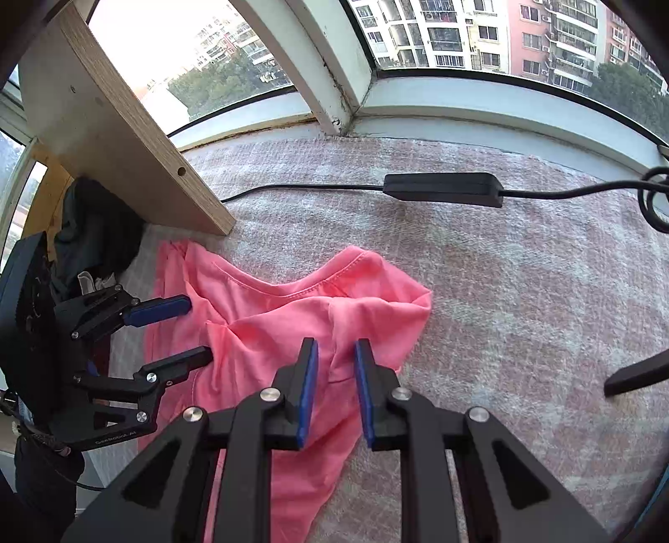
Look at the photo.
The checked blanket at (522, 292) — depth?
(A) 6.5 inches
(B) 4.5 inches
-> (B)
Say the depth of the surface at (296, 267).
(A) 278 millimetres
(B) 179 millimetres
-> (B)
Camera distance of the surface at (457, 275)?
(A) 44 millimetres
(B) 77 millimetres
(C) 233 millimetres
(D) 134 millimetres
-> (D)
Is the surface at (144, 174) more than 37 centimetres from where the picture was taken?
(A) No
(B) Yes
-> (A)
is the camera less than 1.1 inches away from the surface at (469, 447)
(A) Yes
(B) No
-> (B)
